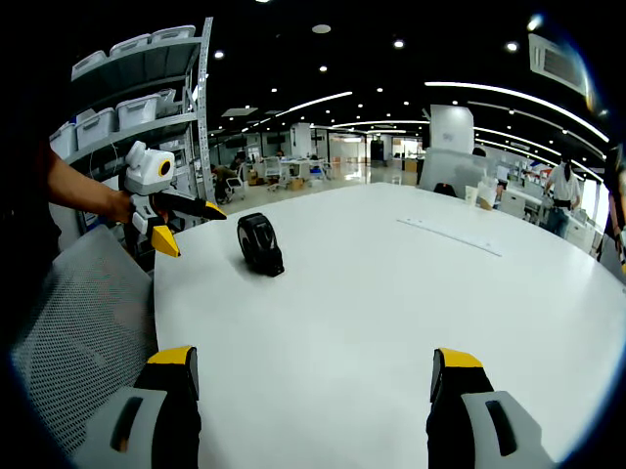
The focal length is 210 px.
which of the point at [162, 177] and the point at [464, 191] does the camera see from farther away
The point at [464, 191].

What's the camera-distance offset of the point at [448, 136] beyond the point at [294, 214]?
3122 mm.

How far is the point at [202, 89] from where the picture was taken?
669 mm.

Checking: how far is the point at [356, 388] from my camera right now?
147 mm.

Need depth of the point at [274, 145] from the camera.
5139 mm.

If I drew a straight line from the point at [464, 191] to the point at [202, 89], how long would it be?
1436 mm.

